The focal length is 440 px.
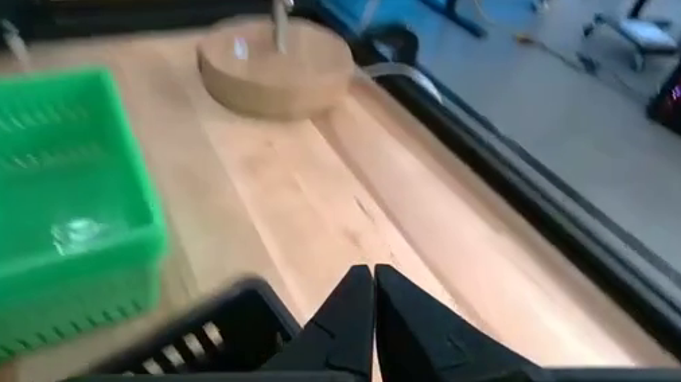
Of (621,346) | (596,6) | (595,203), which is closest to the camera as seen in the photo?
(621,346)

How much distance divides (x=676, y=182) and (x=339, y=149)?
2.129 m

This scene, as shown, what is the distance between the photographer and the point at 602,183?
1822mm

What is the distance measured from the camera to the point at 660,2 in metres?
3.316

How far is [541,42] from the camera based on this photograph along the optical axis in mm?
2865

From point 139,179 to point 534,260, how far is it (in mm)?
248

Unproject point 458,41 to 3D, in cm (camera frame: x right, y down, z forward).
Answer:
(71.8, -91.4, 271.1)

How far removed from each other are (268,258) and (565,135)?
2130 millimetres

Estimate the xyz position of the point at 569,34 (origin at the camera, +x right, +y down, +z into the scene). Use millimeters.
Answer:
(1580, -1079, 3059)

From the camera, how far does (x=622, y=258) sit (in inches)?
11.68

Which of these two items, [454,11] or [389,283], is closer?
[389,283]

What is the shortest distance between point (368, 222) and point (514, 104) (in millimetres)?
2148

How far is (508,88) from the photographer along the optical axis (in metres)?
2.331

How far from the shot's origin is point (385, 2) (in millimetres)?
3053

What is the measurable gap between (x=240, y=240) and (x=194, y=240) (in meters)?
0.028

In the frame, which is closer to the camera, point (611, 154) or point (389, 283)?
point (389, 283)

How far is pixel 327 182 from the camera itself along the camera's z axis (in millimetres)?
324

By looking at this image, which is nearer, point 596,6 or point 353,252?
point 353,252

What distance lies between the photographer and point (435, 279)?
10.62 inches

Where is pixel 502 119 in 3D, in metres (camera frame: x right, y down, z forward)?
(0.765, -0.338, 2.088)

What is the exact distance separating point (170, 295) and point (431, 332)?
20.0 cm

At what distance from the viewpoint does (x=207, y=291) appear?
0.788 ft

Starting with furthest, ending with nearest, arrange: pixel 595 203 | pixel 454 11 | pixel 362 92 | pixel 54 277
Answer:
pixel 454 11, pixel 595 203, pixel 362 92, pixel 54 277
